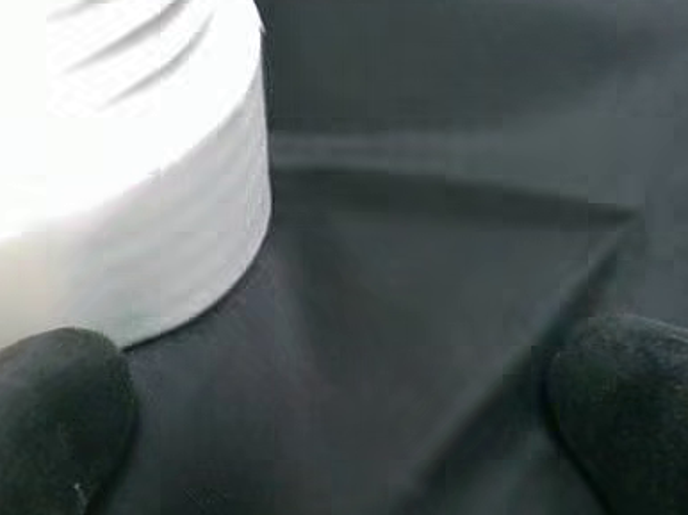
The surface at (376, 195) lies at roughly 4.9 inches from the camera.
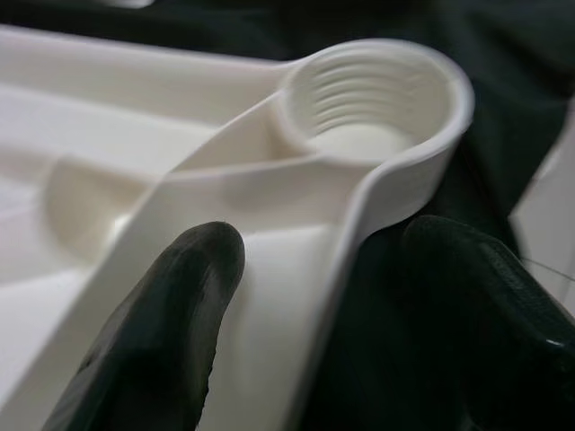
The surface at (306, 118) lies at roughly 5.2 inches from the camera.
